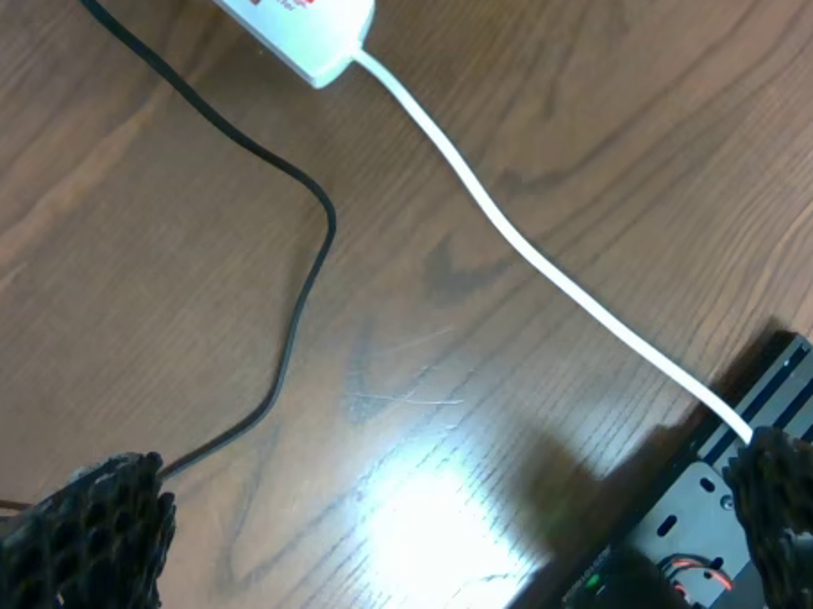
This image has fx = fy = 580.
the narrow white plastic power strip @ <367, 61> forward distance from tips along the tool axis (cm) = 30.6
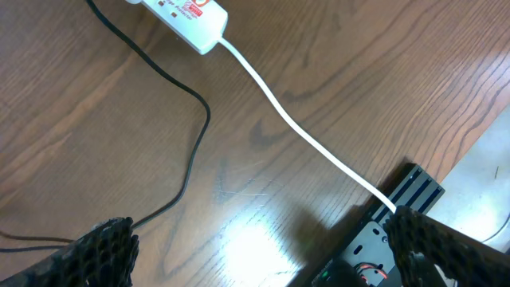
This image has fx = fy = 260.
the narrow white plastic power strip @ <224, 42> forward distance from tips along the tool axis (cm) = 30.6
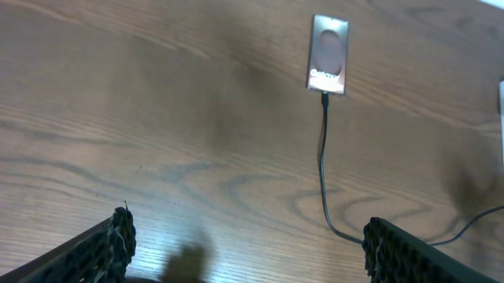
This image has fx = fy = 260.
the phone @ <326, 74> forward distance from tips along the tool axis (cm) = 42.6
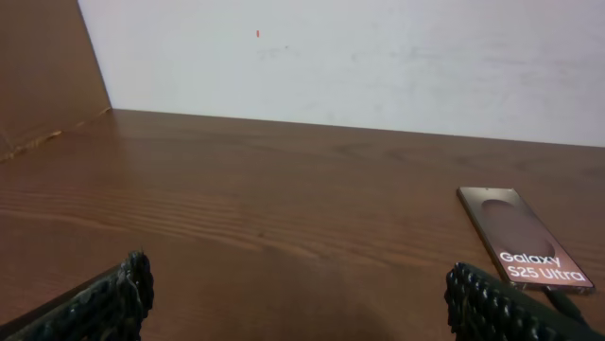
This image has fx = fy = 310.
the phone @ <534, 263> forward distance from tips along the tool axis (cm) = 16.3
